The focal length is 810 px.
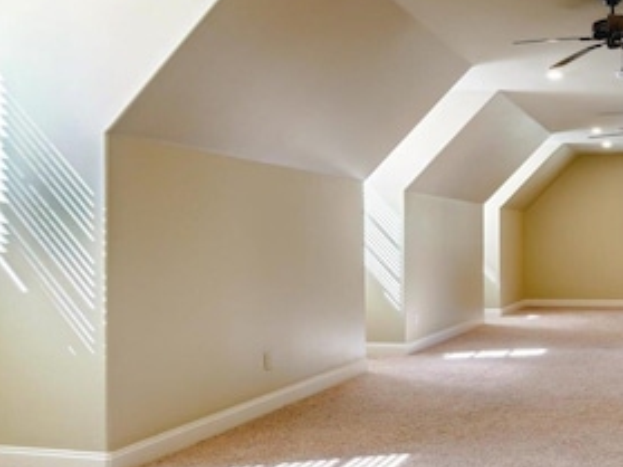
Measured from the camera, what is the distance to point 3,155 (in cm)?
456

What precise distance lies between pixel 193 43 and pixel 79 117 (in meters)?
0.70

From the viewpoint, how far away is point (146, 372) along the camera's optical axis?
14.9 feet

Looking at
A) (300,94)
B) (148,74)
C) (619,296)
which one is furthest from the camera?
(619,296)

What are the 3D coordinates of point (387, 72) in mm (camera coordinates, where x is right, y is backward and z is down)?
(563, -5855, -1167)

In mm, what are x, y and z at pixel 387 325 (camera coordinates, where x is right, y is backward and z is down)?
(805, -8374, 953)

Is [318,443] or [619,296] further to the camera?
[619,296]

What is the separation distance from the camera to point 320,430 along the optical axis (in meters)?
5.13

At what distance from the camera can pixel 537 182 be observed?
12.6 m

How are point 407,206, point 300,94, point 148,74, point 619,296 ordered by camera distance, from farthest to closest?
1. point 619,296
2. point 407,206
3. point 300,94
4. point 148,74

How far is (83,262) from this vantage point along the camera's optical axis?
435 centimetres

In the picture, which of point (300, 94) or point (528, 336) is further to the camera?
point (528, 336)

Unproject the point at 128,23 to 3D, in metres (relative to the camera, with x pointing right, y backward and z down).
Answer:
(-0.88, -4.24, -1.04)

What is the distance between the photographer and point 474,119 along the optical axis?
26.0ft

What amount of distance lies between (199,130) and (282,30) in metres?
0.76

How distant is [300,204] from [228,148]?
110cm

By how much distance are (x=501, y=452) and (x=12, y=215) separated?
291 centimetres

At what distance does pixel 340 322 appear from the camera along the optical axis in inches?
269

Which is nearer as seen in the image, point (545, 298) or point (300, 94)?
point (300, 94)

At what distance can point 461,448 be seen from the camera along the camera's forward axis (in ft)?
14.9

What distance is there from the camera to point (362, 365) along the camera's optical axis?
23.5 ft

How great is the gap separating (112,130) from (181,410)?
64.7 inches

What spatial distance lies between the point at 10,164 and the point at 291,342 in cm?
236
